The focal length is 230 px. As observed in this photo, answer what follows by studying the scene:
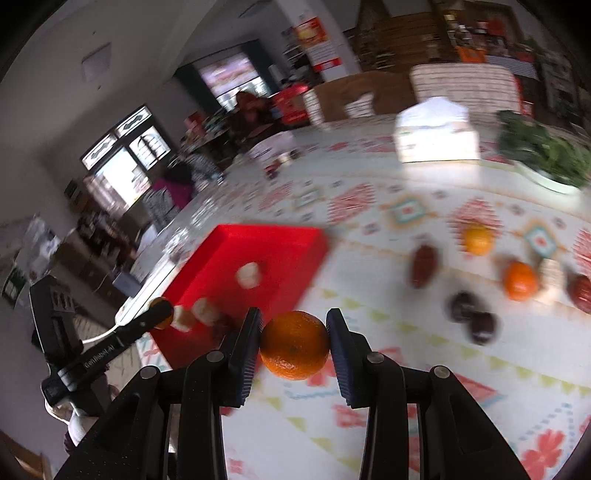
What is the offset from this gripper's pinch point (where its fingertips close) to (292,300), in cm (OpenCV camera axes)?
(0.0, 1.1, 11.1)

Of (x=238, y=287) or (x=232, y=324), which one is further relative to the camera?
(x=238, y=287)

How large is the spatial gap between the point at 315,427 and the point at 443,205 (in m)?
0.287

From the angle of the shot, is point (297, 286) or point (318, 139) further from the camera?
point (318, 139)

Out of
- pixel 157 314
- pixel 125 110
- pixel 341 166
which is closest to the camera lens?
pixel 157 314

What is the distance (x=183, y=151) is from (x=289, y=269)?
16.655 ft

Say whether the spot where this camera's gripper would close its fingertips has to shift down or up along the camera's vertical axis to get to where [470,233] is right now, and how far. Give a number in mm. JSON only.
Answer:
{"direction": "up", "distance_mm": 57}

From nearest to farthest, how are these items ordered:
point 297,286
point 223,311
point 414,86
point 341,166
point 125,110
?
point 297,286 < point 223,311 < point 341,166 < point 414,86 < point 125,110

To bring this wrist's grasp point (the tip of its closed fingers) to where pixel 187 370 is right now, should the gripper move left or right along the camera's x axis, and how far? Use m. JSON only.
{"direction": "left", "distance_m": 0.039}

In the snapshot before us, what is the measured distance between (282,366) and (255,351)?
0.015m

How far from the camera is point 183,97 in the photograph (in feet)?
13.142

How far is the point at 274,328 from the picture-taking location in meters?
0.106

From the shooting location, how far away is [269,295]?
277 mm

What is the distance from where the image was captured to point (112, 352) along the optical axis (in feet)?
0.414

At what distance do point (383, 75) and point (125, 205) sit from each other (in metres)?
4.975

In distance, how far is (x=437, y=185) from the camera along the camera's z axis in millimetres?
265

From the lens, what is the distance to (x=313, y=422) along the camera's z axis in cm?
15.4

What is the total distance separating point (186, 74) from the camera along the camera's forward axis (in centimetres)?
380.5

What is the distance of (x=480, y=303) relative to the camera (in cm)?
14.7

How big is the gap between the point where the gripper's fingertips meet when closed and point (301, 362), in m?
0.034

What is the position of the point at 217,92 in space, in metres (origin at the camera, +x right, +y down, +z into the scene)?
(-1.903, -4.186, 4.508)

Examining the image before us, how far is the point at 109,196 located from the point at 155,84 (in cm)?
282.5

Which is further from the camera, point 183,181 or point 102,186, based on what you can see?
point 102,186

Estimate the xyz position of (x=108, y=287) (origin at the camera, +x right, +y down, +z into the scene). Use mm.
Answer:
(-2120, 376, 1967)

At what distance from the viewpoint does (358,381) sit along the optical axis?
69 millimetres

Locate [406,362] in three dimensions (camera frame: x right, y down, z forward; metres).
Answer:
(0.094, 0.088, 0.155)

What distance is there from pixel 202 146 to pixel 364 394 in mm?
4667
